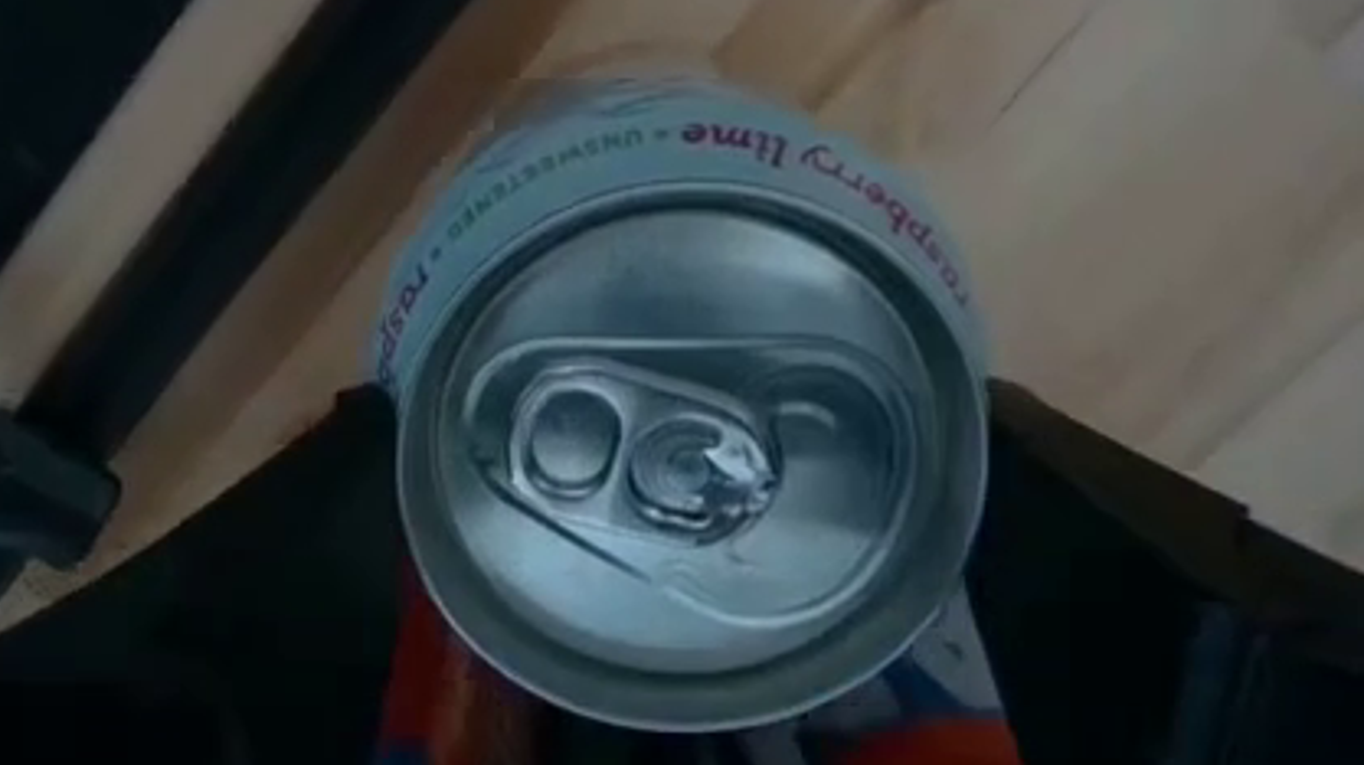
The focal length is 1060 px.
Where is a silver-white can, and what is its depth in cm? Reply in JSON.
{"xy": [682, 367], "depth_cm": 9.2}
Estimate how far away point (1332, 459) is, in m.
0.220
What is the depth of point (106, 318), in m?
0.206
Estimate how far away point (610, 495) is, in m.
0.092
